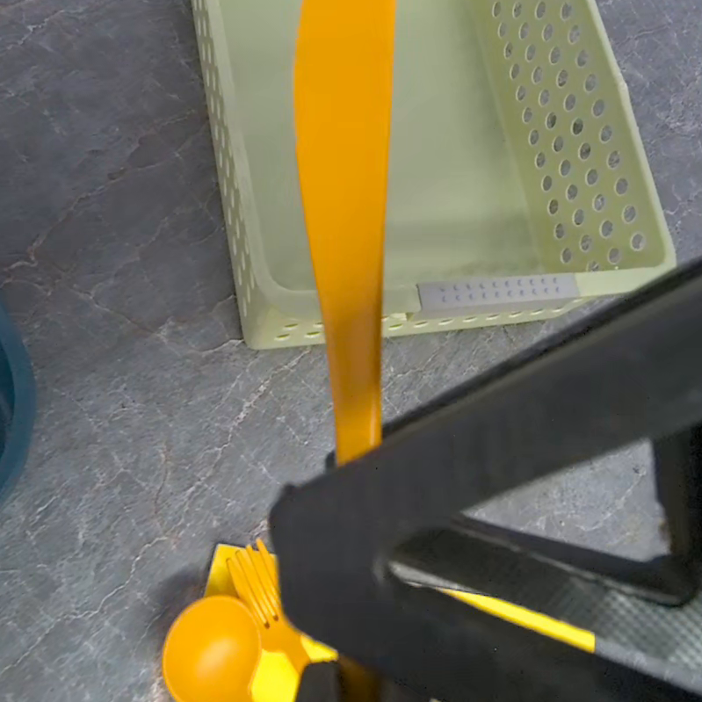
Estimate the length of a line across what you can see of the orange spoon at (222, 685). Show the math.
Physical size ~ 3.2 cm
Edge pixels: (171, 694), (252, 680)
Size in the image = sqrt((252 - 171)**2 + (694 - 680)**2) = 82 px
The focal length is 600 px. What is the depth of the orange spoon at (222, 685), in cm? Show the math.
Distance from the camera = focal length * physical size / size in the image = 600 * 3.2 / 82 = 23.4 cm
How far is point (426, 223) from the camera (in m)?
0.35
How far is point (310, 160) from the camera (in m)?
0.09
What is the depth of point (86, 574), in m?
0.25
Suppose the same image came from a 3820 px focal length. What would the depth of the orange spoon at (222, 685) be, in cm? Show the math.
Distance from the camera = focal length * physical size / size in the image = 3820 * 3.2 / 82 = 149.1 cm
